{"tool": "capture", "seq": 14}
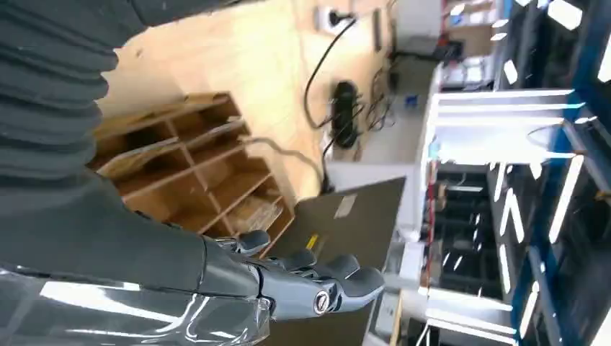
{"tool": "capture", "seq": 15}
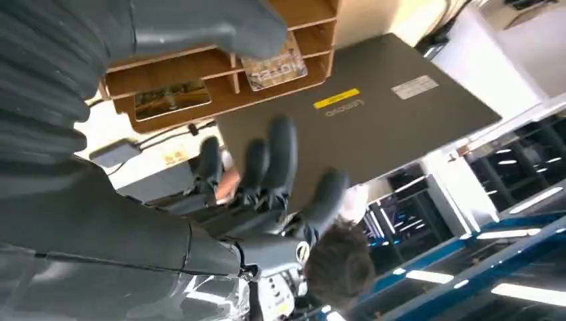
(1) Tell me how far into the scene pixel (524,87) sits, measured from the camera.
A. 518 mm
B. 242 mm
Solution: A
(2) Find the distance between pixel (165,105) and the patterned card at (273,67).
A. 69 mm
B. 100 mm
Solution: B
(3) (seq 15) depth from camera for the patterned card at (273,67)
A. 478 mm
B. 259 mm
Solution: B
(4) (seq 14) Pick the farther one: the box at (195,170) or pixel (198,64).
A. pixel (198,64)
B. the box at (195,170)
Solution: A
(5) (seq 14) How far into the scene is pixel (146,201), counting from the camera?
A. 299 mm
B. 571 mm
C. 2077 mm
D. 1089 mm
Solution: A
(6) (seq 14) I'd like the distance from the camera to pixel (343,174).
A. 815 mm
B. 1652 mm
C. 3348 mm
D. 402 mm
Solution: A
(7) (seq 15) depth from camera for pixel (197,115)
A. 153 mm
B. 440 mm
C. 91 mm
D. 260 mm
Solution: D
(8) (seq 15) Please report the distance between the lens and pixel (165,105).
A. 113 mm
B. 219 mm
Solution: B
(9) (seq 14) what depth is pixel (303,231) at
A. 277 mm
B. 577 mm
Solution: B
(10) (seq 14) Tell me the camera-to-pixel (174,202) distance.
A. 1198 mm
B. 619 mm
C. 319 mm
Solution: C
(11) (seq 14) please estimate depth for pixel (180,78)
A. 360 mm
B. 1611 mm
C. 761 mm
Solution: A
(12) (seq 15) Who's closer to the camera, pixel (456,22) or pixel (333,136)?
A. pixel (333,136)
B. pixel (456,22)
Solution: A
